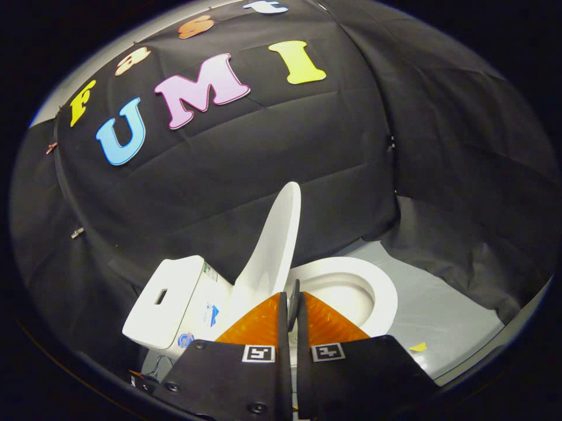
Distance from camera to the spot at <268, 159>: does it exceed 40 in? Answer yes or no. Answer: no
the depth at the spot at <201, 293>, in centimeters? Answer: about 45.0 cm
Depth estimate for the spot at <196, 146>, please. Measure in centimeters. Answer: about 69.8 cm
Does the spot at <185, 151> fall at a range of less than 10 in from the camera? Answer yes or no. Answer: no
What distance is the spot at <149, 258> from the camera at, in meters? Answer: about 0.918 m
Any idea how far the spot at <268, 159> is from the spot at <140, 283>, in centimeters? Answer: about 121.6 cm
